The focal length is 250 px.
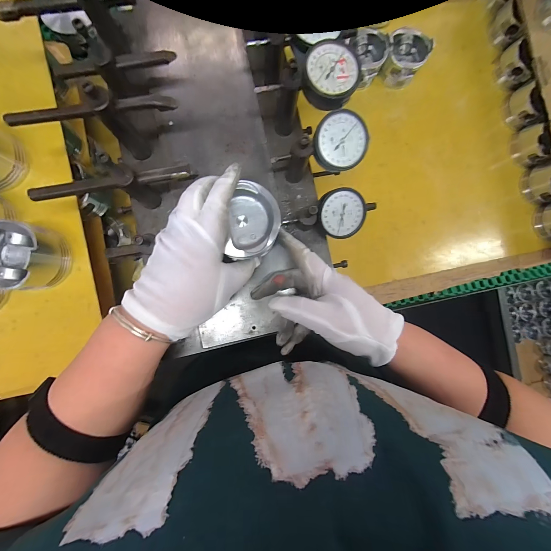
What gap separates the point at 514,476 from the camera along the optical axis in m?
0.114

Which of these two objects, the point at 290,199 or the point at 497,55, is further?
the point at 497,55

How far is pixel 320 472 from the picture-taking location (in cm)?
11.5

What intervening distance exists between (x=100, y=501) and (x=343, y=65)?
357 mm

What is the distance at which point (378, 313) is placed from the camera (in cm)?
21.7

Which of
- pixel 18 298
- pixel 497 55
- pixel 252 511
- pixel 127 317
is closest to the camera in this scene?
pixel 252 511

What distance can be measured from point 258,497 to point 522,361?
1636 millimetres

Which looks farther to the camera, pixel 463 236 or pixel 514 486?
pixel 463 236

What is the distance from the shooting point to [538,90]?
43.2 cm

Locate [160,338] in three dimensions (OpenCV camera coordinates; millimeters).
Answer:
(-97, 54, 211)

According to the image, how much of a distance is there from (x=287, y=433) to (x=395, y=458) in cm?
5.2

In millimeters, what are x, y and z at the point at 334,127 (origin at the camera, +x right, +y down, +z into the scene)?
(58, -145, 245)

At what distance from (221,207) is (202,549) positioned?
0.202m

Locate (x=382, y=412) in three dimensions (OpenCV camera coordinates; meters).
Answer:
(0.059, 0.076, 0.139)

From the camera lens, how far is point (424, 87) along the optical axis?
47.8 cm

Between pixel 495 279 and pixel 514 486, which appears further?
pixel 495 279

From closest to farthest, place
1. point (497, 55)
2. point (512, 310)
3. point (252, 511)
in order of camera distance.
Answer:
1. point (252, 511)
2. point (497, 55)
3. point (512, 310)

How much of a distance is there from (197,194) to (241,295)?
4.68 inches

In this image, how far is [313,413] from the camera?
0.463ft

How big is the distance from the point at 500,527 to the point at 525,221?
0.588m

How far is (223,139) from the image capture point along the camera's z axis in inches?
11.63

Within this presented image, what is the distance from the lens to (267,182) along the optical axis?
0.297 m

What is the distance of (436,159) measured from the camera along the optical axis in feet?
1.525
